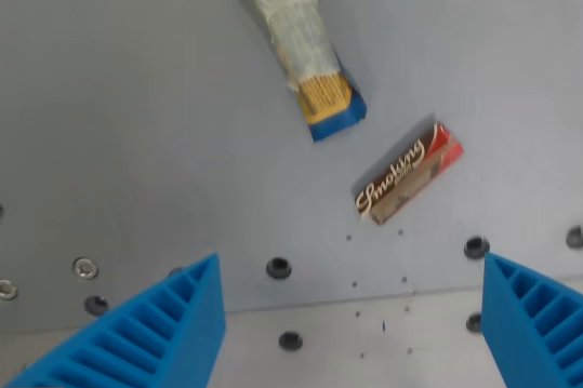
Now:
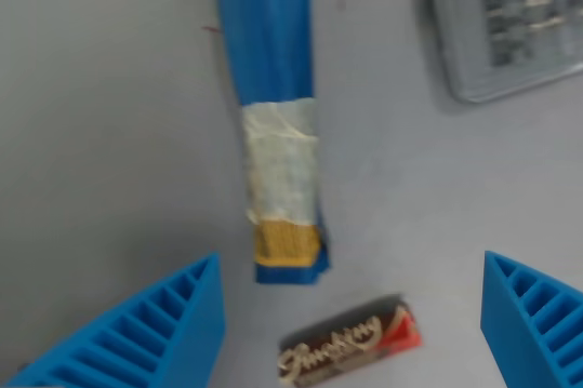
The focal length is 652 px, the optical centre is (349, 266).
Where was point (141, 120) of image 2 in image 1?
[187, 42]
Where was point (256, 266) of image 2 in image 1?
[309, 127]
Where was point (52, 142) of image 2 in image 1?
[131, 84]
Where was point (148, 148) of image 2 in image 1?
[199, 63]
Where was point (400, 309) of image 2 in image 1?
[436, 127]
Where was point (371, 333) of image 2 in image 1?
[418, 153]
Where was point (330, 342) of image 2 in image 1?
[390, 172]
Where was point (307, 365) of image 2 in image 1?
[376, 196]
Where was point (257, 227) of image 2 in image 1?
[299, 91]
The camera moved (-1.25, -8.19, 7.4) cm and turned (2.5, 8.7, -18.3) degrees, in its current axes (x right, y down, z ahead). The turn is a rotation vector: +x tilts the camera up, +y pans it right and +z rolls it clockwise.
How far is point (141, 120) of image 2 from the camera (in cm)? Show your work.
Match in image 1: (187, 42)
Lens distortion: small
Corrected for the turn = (187, 42) rotated by (-2.5, -8.7, 18.3) degrees = (160, 8)
Disparity in y = 8 - 120 = -112 px
Pixels from centre = 8 - 266 = -258 px
Depth = (focal length · move down - pixels from centre · move ahead) / disparity = (652 · (-8.19) - (-258) · 7.4) / (-112) = (-5339.88 - (-1909.2)) / (-112) = -3430.68 / (-112) = 30.6 cm
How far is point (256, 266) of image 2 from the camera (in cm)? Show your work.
Match in image 1: (309, 127)
Lens distortion: small
Corrected for the turn = (309, 127) rotated by (-2.5, -8.7, 18.3) degrees = (252, 133)
Disparity in y = 133 - 266 = -133 px
Pixels from centre = 133 - 266 = -133 px
Depth = (focal length · move down - pixels from centre · move ahead) / disparity = (652 · (-8.19) - (-133) · 7.4) / (-133) = (-5339.88 - (-984.2)) / (-133) = -4355.68 / (-133) = 32.7 cm
